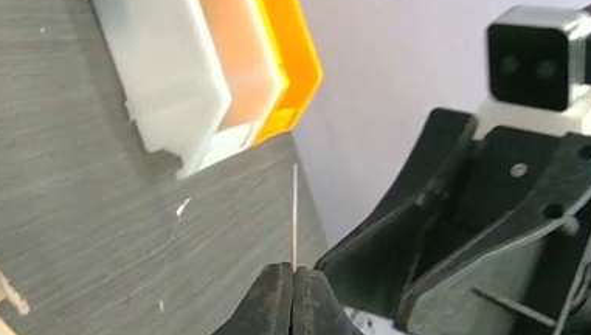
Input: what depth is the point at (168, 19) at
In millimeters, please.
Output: 456
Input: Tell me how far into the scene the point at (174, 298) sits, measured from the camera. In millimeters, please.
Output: 471
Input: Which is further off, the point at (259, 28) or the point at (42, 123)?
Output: point at (259, 28)
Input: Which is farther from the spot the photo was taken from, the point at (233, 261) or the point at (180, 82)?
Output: point at (233, 261)
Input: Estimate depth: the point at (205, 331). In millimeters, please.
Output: 496
